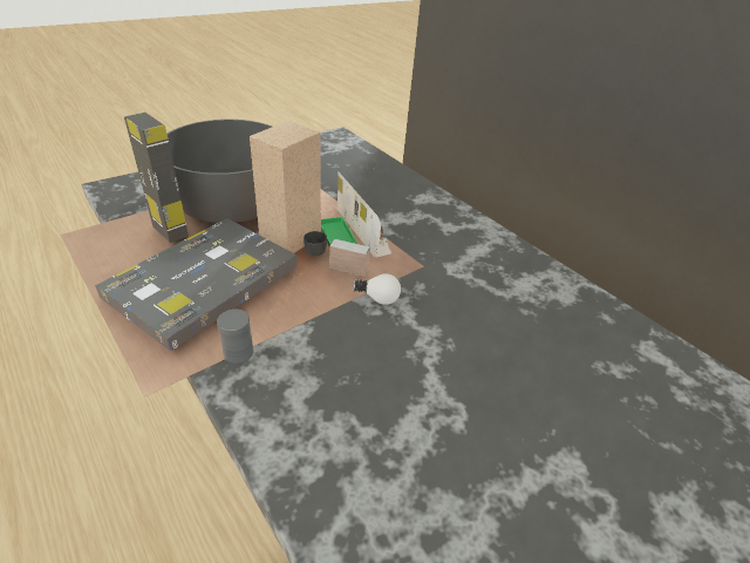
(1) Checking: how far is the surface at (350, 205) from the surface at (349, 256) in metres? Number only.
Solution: 0.117
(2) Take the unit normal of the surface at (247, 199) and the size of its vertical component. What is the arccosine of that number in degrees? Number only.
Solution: 81
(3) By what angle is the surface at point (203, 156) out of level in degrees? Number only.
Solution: 79
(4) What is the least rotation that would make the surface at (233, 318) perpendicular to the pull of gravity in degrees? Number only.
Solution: 0
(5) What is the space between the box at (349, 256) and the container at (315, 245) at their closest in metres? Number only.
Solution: 0.021
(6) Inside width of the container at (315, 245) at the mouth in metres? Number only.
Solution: 0.031
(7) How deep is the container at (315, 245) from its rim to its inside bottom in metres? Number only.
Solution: 0.017
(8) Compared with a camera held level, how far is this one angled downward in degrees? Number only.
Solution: 39
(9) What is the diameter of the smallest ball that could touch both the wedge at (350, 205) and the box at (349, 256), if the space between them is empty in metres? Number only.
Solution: 0.030
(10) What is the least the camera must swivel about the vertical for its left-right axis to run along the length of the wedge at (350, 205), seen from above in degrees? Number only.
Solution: 64
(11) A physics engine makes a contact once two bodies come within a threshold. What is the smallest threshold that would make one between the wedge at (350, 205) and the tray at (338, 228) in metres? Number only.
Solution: 0.007
